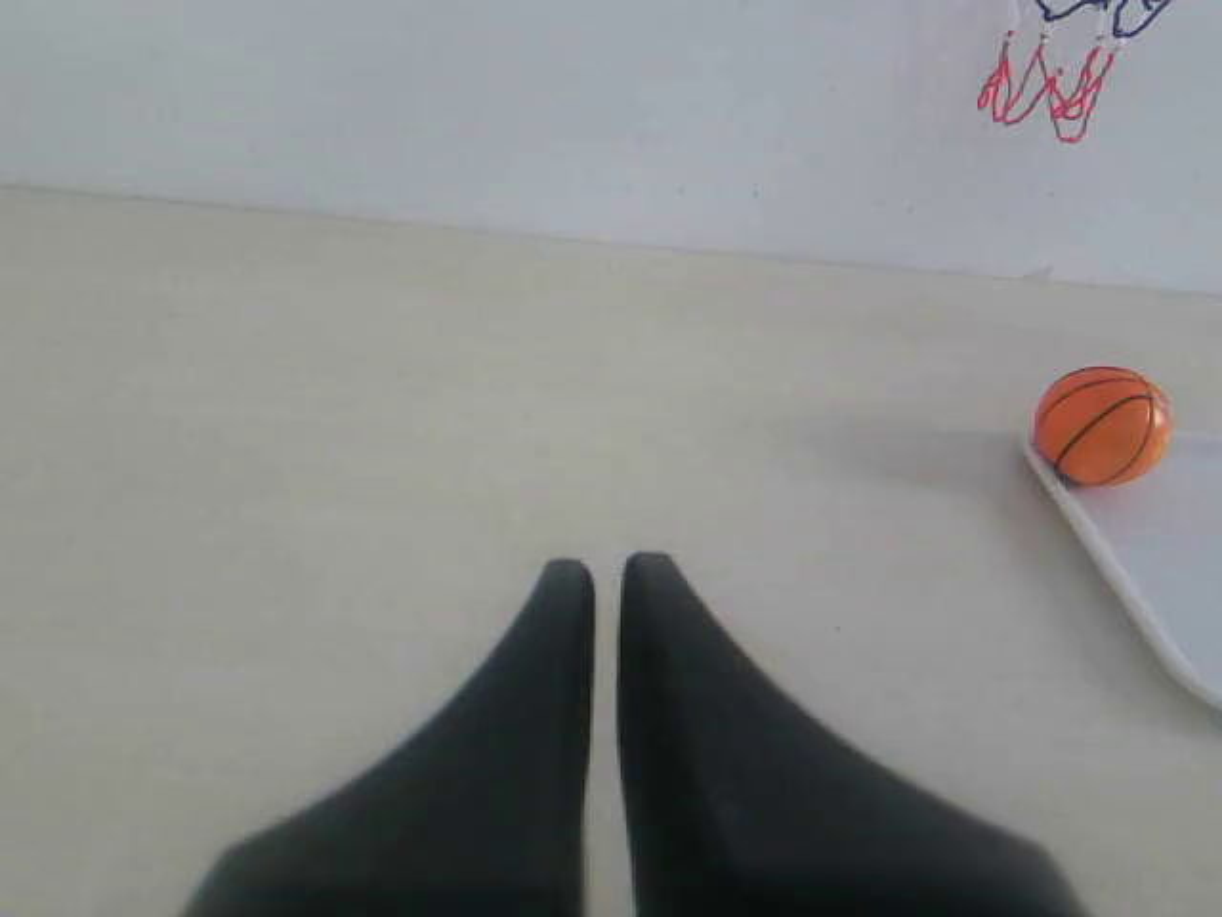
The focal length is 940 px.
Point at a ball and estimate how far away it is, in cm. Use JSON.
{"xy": [1102, 426], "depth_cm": 44.9}
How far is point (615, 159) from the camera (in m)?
0.65
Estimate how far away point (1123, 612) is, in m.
0.41
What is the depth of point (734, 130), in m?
0.64
